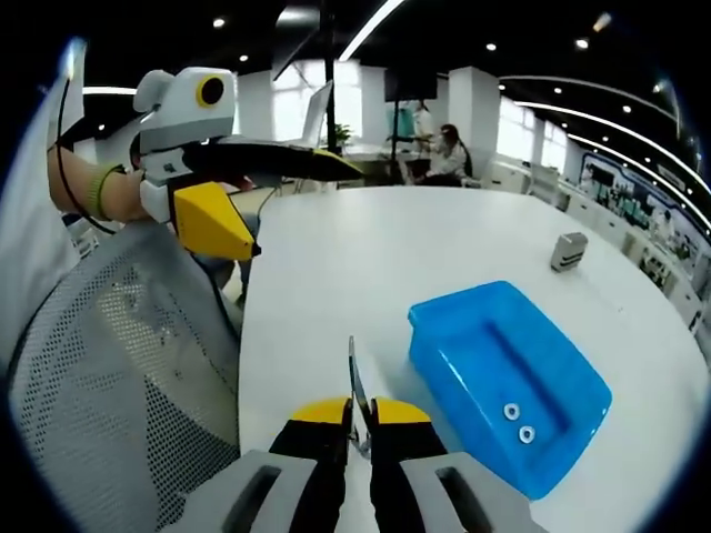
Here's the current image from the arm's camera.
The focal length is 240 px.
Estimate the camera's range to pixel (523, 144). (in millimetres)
roughly 3560 mm
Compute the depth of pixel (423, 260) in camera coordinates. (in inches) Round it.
roughly 13 in
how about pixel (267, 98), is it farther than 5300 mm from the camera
no
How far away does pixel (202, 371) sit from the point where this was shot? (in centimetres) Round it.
roughly 15 cm
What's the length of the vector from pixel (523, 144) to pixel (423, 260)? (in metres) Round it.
roughly 5.72 m
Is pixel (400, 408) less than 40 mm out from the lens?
no
